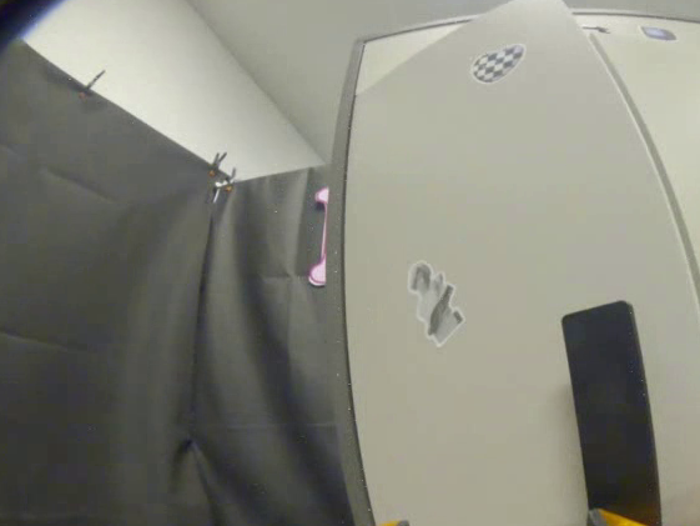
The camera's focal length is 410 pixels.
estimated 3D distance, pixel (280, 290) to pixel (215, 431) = 44.8 centimeters
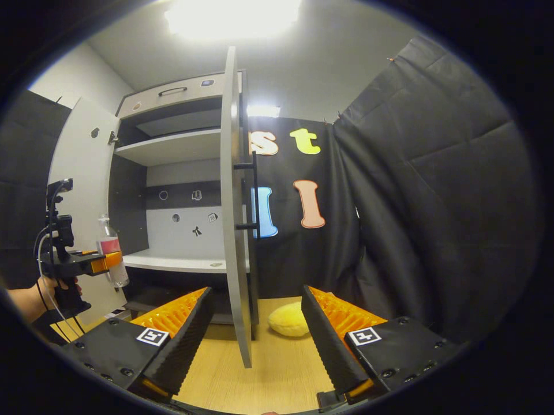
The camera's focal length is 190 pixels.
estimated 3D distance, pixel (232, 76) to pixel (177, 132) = 67.0 centimeters
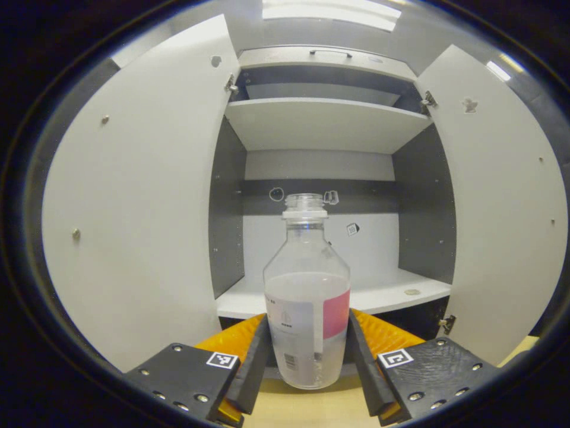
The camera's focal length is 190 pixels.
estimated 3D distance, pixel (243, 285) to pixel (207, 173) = 34.8 centimeters
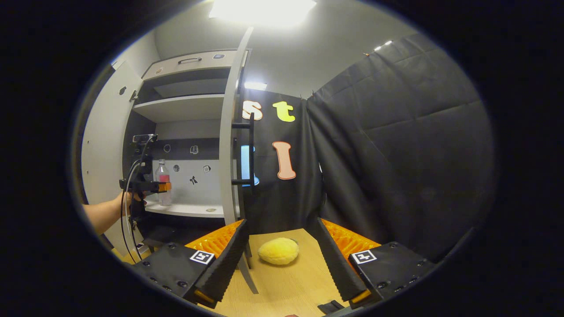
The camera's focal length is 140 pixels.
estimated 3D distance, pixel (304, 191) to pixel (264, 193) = 32.6 centimeters
